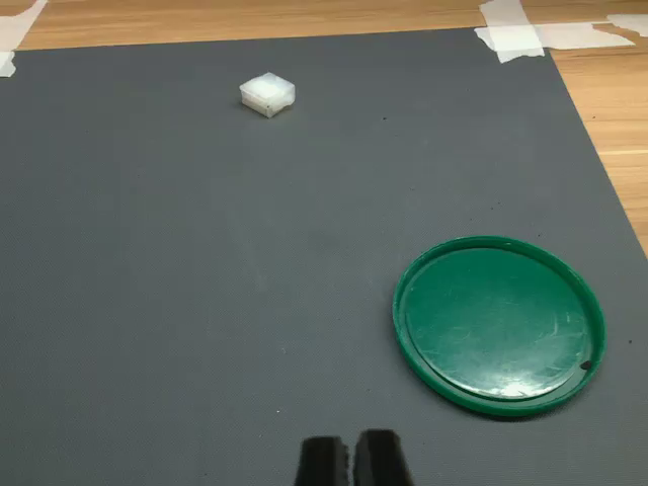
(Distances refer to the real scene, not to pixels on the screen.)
1. what is distance between the spot at pixel (484, 417) and the spot at pixel (361, 412)
Roughly is fine. Use a full sentence.
The real-world distance between the spot at pixel (484, 417) and the spot at pixel (361, 412) is approximately 115 millimetres.
2. what is distance between the spot at pixel (409, 423) and the spot at pixel (361, 424)
Roughly is fine. Use a full sentence.
The real-world distance between the spot at pixel (409, 423) and the spot at pixel (361, 424) is approximately 38 millimetres.
3. what is distance between the spot at pixel (492, 405) and the spot at pixel (483, 423)
Roughly is fine. Use a full sentence.
The real-world distance between the spot at pixel (492, 405) and the spot at pixel (483, 423) is approximately 21 millimetres.
4. What depth would a depth sensor at the camera report for the spot at pixel (361, 412)? Roughly is fine. Use a full sentence.
From the lens, the spot at pixel (361, 412) is about 186 millimetres away.
5. How much distance separates the camera from the spot at pixel (409, 423)? Roughly is fine. Use a full sentence.
The estimated depth of the spot at pixel (409, 423) from the camera is 169 millimetres.
6. I want to know how far the spot at pixel (375, 423) is from the camera. Roughly is fine. Use a full sentence.
From the viewpoint of this photo, the spot at pixel (375, 423) is 175 millimetres away.
7. Guess how far the spot at pixel (492, 405) is from the lens. Roughly is fine. Use a full sentence.
In camera coordinates, the spot at pixel (492, 405) has a depth of 146 millimetres.
